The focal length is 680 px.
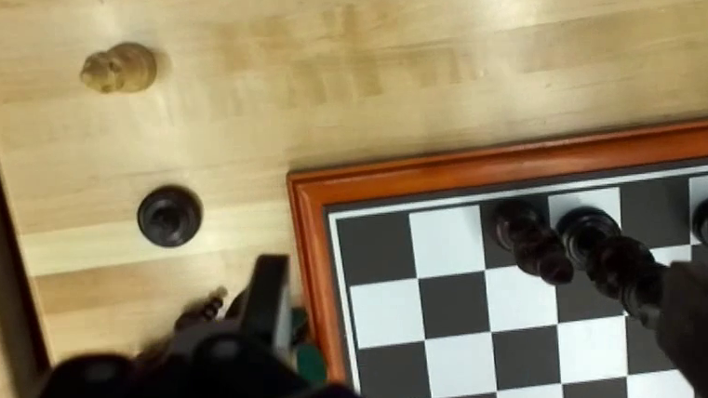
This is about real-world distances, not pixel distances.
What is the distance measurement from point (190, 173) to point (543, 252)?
20.7 centimetres

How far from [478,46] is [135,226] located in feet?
0.75

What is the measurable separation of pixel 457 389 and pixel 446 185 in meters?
0.13

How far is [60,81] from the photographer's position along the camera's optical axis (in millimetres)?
393

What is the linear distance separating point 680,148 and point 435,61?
0.484 ft

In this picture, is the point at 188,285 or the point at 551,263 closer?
the point at 551,263

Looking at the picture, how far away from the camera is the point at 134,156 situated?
403mm

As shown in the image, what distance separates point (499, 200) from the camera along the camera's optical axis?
0.39 m

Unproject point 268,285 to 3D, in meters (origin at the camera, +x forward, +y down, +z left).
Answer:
(0.139, 0.018, 0.017)

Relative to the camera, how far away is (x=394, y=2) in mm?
383

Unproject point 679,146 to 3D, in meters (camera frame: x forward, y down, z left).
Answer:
(0.389, -0.030, -0.185)

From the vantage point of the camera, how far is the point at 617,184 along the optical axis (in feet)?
1.28

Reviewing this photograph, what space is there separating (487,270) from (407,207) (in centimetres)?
6.1

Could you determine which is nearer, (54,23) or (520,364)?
(54,23)

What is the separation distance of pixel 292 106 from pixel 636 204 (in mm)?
206

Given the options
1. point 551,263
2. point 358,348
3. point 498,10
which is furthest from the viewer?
point 358,348

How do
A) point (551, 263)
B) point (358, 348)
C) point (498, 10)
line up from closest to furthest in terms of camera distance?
point (551, 263) → point (498, 10) → point (358, 348)

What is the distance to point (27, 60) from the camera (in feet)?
1.28

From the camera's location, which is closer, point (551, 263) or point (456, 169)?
point (551, 263)

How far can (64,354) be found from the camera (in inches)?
17.01

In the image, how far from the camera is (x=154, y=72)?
0.39m

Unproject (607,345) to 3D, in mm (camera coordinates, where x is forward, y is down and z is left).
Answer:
(412, 89, -153)

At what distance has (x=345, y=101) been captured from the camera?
39.5 centimetres
